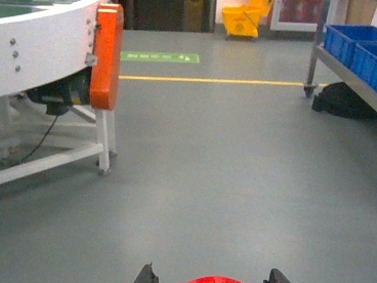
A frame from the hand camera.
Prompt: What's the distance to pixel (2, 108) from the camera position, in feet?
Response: 6.8 ft.

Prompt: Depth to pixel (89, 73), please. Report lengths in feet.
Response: 5.8 ft.

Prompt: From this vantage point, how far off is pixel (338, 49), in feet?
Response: 9.1 ft.

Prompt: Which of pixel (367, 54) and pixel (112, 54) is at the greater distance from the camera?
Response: Pixel (367, 54).

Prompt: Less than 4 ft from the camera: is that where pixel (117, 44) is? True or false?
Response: False.

